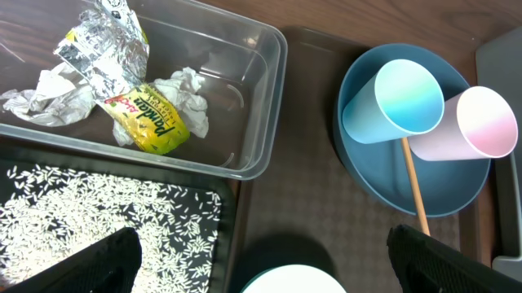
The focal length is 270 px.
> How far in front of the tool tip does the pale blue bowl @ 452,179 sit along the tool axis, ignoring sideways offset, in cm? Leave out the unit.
19.7
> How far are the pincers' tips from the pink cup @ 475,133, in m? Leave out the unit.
0.313
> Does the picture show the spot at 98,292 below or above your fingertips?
below
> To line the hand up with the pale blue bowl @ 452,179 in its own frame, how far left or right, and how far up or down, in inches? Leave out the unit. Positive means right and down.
(+9.0, +4.0)
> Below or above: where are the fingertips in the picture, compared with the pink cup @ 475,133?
below
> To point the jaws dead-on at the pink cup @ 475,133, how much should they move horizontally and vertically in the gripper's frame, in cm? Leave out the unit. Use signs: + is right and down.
(+23.8, +4.2)
